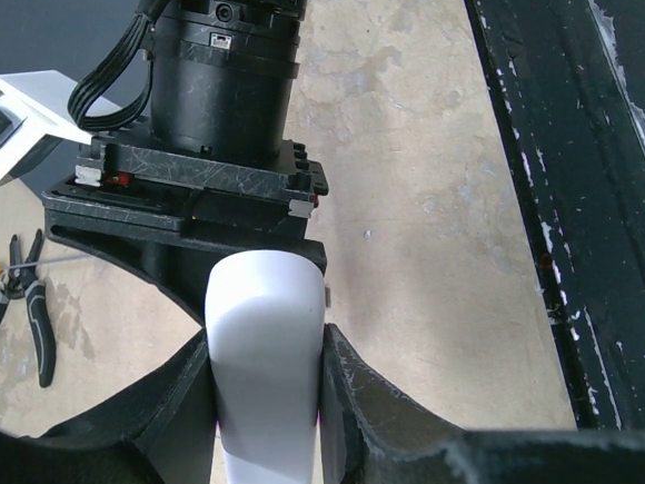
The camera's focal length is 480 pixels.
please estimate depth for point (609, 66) It's about 293mm away.
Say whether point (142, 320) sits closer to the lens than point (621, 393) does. No.
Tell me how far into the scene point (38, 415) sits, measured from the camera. Close to 420mm.
